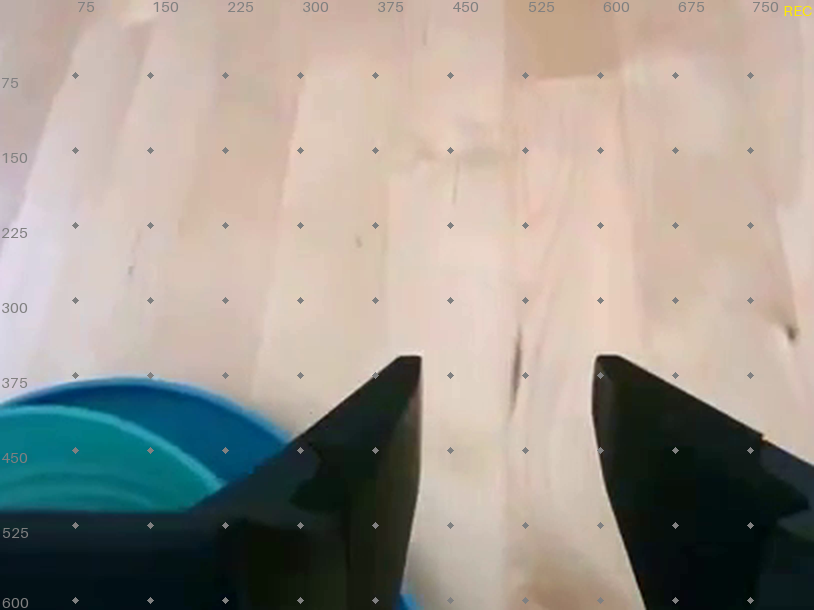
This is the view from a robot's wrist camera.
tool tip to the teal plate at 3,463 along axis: 0.079 m.
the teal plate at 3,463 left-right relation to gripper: Left.
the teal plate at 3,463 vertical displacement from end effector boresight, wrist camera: Down by 0.076 m.
